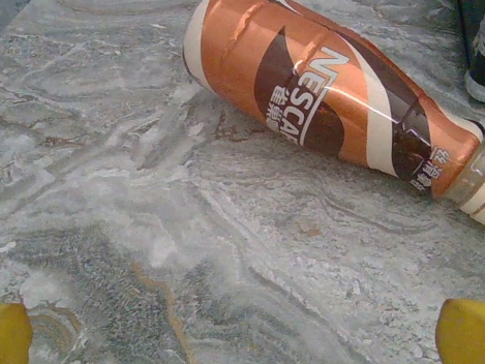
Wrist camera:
Straight-line distance, the orange-brown bottle located at (323,99) to the table located at (96,182)?

11.9 cm

How far is the spot at (286,222) from where the picture was taken?

18.5 cm

Need depth of the table located at (96,182) from the camera.

20.4 cm

Estimate the camera's range to the orange-brown bottle located at (323,99).

17.0 cm

which one closer to camera, the spot at (353,179) or the spot at (449,152)?

The spot at (449,152)

